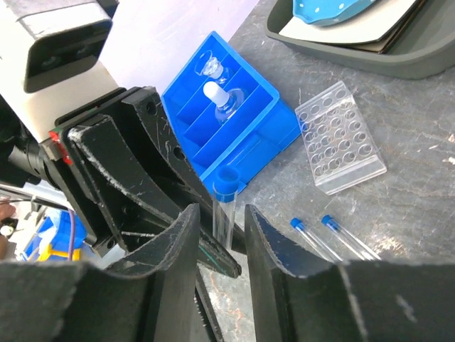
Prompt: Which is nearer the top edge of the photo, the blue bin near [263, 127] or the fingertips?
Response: The blue bin near [263, 127].

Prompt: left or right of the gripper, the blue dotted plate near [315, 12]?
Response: right

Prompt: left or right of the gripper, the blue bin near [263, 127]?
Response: right

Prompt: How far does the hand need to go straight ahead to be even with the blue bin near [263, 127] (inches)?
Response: 8.8

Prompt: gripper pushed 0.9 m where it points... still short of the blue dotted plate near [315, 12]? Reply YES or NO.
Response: NO.

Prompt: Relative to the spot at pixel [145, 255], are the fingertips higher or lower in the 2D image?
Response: Higher.

